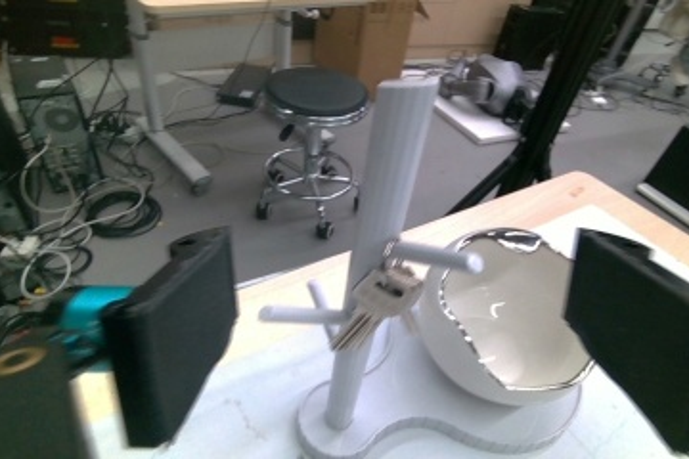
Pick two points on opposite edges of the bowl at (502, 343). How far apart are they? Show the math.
Physical size ≈ 12.3 cm
Opposite edges: (481, 231), (518, 403)
Apparent size = √((518 - 481)² + (403 - 231)²) = 176 px
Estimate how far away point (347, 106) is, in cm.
115.2
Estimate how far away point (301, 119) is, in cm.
111.5
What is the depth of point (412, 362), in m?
0.339
